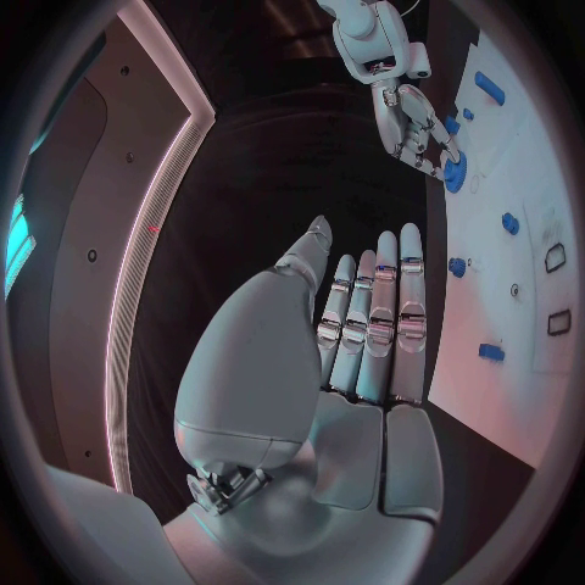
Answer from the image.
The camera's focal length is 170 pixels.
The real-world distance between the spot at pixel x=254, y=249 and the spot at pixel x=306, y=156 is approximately 41.6 cm.
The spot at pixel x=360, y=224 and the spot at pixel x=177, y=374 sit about 100.2 cm from each other.
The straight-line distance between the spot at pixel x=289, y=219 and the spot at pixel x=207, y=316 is 48.6 cm.
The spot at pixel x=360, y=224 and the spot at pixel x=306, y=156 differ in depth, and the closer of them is the spot at pixel x=360, y=224.
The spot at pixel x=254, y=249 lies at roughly 65.4 cm from the camera.
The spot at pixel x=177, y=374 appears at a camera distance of 68.8 cm.
